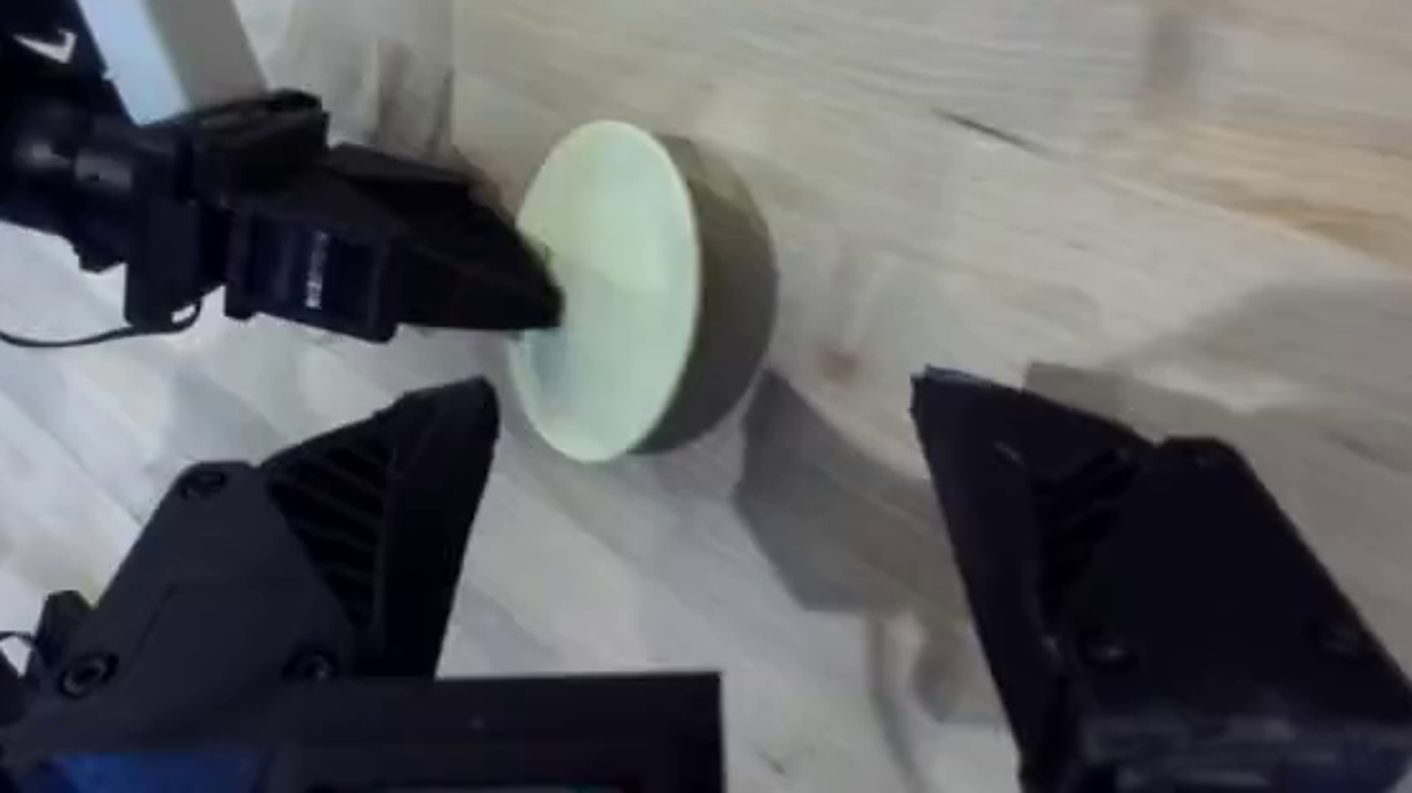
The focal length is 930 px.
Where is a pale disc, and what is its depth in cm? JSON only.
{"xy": [612, 221], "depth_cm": 31.4}
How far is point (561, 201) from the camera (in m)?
0.34
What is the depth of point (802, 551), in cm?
30.0
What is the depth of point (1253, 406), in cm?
24.2
